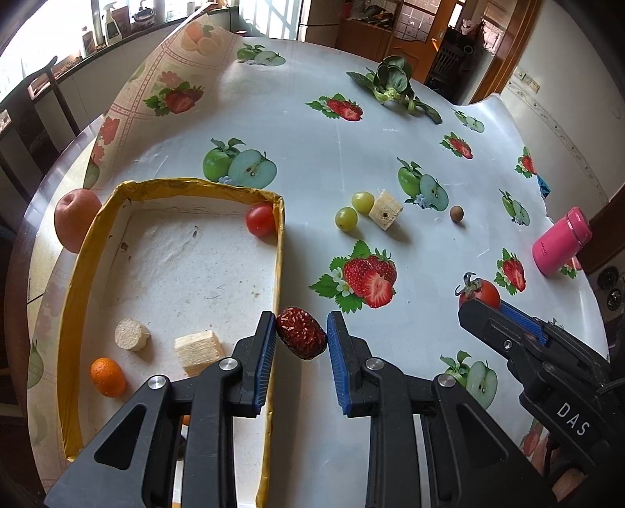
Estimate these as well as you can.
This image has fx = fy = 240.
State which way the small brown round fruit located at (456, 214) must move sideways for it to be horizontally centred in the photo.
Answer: Left.
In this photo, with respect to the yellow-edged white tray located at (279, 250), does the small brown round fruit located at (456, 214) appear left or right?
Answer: Right.
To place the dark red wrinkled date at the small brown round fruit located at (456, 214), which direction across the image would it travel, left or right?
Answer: Right.
